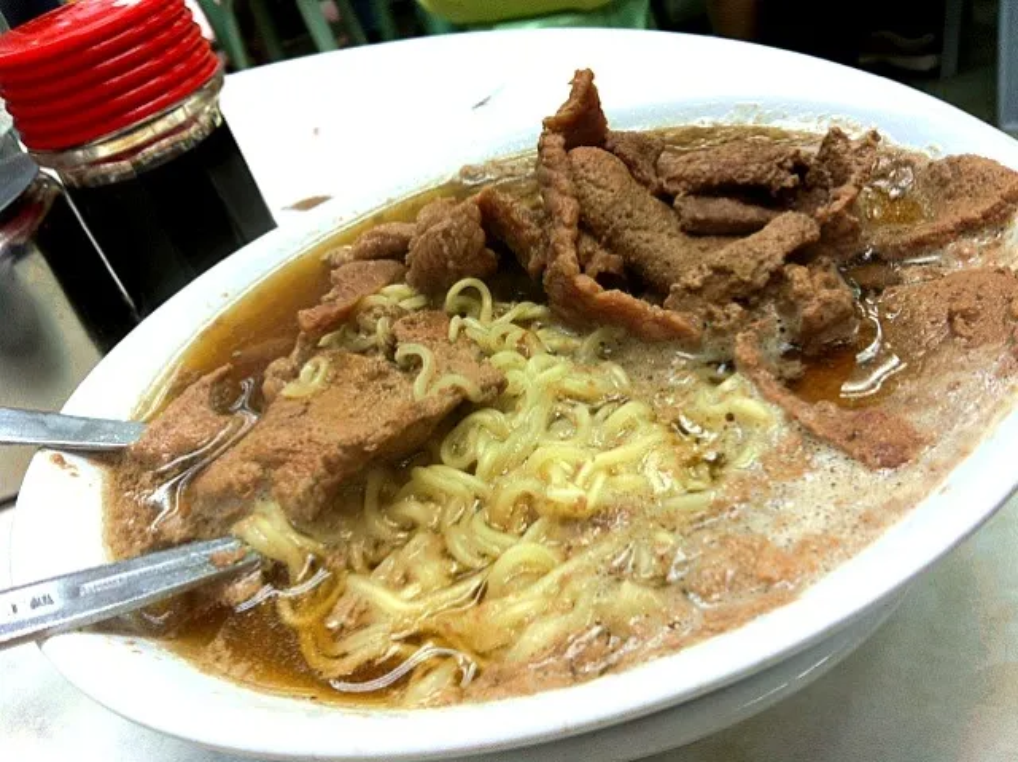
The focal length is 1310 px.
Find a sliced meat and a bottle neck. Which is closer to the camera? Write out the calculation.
Sliced meat: pixel (333, 433), depth ≈ 25.4 cm
Bottle neck: pixel (140, 142), depth ≈ 31.8 cm
Depths: 25.4 < 31.8
Closer to the camera: sliced meat
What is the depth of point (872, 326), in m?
0.257
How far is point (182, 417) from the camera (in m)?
0.281
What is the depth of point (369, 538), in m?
0.254
